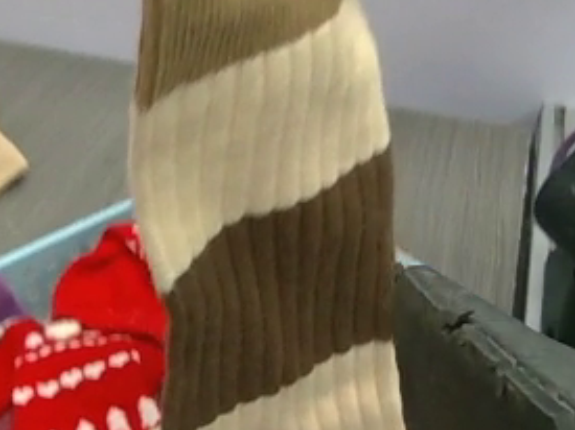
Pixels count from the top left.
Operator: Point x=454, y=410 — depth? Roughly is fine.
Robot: approx. 116 mm
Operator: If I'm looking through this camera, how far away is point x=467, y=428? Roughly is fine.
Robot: approx. 111 mm
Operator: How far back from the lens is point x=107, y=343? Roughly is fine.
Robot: approx. 425 mm
